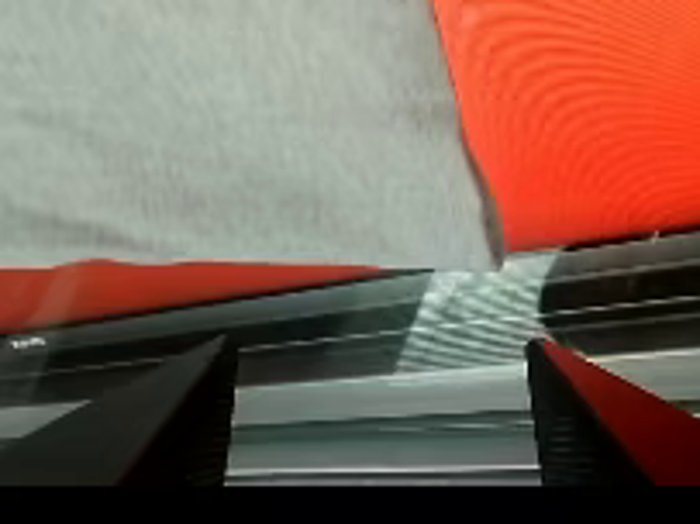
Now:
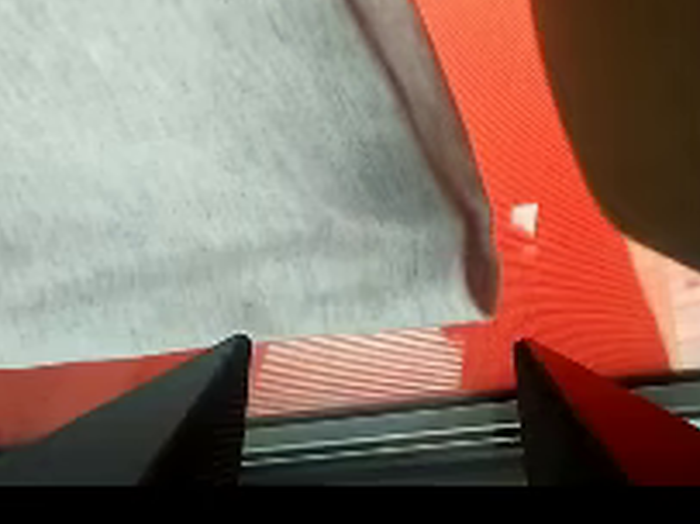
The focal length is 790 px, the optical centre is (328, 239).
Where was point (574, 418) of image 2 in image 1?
on the gripper
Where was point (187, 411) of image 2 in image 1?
on the gripper
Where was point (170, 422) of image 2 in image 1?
on the gripper
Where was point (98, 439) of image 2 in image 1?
on the gripper
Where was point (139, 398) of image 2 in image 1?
on the gripper
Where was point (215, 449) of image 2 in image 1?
on the gripper
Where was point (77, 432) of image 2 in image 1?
on the gripper
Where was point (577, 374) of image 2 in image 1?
on the gripper
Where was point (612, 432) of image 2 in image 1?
on the gripper
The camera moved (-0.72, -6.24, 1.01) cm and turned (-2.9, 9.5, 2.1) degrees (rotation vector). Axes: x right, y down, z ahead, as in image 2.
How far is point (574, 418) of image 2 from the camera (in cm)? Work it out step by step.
Same point in image 1: it moves with the camera, so can't triangulate
Depth: about 13.9 cm
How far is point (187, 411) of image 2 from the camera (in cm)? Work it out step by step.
Same point in image 1: it moves with the camera, so can't triangulate
Depth: about 13.7 cm
